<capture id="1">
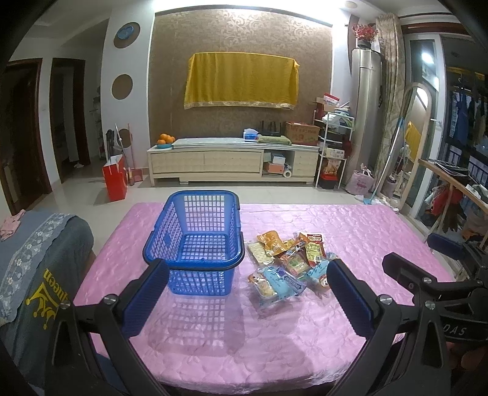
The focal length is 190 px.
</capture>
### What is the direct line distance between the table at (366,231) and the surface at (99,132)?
~3.805 m

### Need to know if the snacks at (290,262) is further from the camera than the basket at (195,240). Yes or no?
no

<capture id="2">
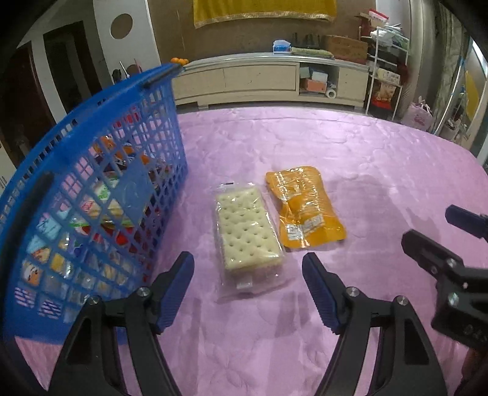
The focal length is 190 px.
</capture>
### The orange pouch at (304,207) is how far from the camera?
~0.160 m

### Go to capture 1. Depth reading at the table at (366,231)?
~0.574 m

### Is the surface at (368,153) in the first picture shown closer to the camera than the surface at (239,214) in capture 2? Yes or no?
no

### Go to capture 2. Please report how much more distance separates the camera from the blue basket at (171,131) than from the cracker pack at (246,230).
~0.022 m

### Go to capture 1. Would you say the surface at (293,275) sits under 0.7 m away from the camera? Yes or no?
yes

